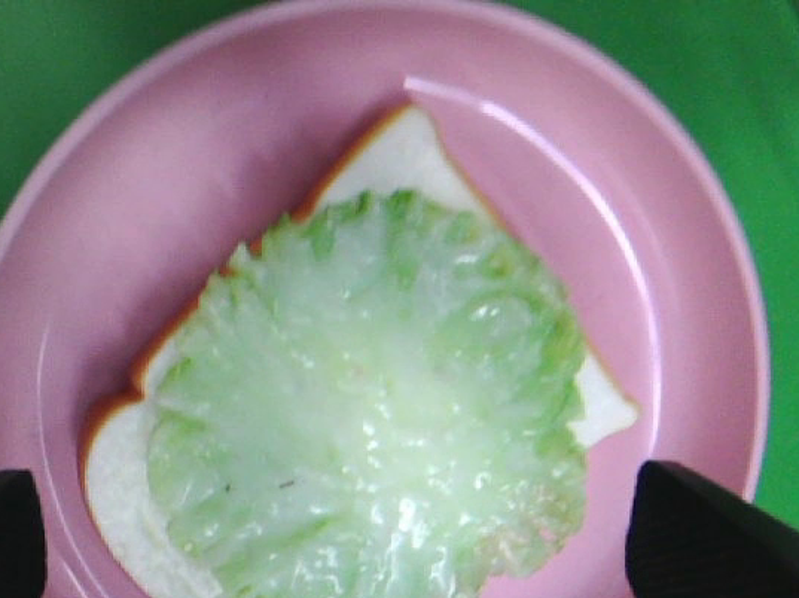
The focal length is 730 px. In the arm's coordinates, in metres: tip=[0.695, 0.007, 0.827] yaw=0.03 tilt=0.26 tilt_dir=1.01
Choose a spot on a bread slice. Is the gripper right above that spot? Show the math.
Bread slice: at (414, 148)
Where the gripper would land: (292, 410)
Gap right in the picture: about 0.031 m
Gap up in the picture: about 0.067 m
Picture right, in the arm's axes = (cos(yaw), sin(yaw)) = (cos(0.03), sin(0.03)) = (1.000, 0.030)
Picture up, in the arm's axes = (-sin(yaw), cos(yaw)) = (-0.030, 1.000)
Move = gap right * picture right + gap up * picture up = 0.031 * (1.000, 0.030) + 0.067 * (-0.030, 1.000) = (0.029, 0.068) m
Target = tip + move = (0.695, 0.007) + (0.029, 0.068) = (0.724, 0.075) m
Length of the move = sqrt(0.029^2 + 0.068^2) = 0.074 m
Lined up (within 0.02 m)? 0.074 >= 0.02, so no
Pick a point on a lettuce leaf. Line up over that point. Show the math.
Lettuce leaf: at (369, 445)
Where the gripper would land: (292, 410)
Gap right in the picture: about 0.020 m
Gap up in the picture: about -0.010 m
Picture right, in the arm's axes = (cos(yaw), sin(yaw)) = (cos(0.03), sin(0.03)) = (1.000, 0.030)
Picture up, in the arm's axes = (-sin(yaw), cos(yaw)) = (-0.030, 1.000)
Move = gap right * picture right + gap up * picture up = 0.020 * (1.000, 0.030) + (-0.010) * (-0.030, 1.000) = (0.020, -0.009) m
Target = tip + move = (0.695, 0.007) + (0.020, -0.009) = (0.715, -0.002) m
Length of the move = sqrt(0.020^2 + (-0.009)^2) = 0.022 m
Lined up already (within 0.02 m)? 0.022 >= 0.02, so no
